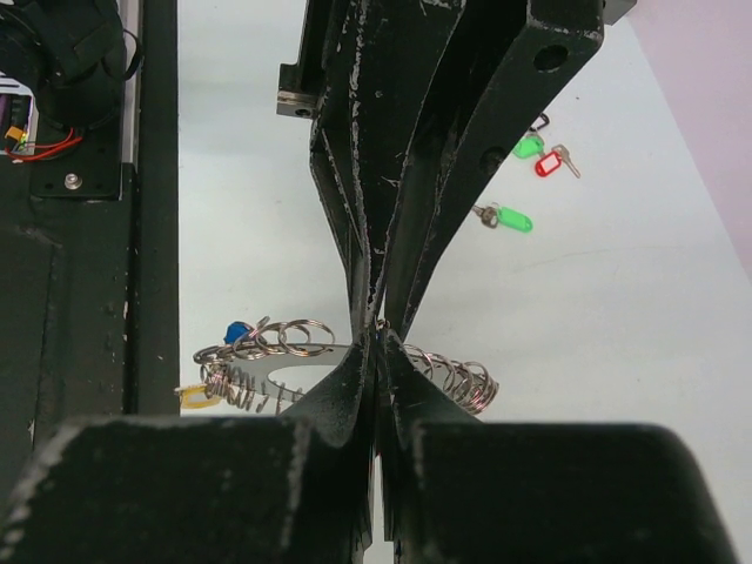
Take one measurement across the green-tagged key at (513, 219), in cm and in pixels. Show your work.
Real span: about 4.6 cm
Edges: (497, 213), (532, 227)
Apparent span = sqrt((532 - 497)^2 + (227 - 213)^2) = 38 px
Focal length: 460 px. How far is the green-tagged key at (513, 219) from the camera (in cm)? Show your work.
Distance from the camera = focal length * real span / apparent span = 460 * 4.6 / 38 = 55.7 cm
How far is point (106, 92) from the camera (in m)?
0.415
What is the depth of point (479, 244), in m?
0.517
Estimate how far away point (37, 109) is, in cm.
43.7
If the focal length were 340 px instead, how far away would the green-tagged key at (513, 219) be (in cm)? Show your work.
Distance from the camera = focal length * real span / apparent span = 340 * 4.6 / 38 = 41.2 cm
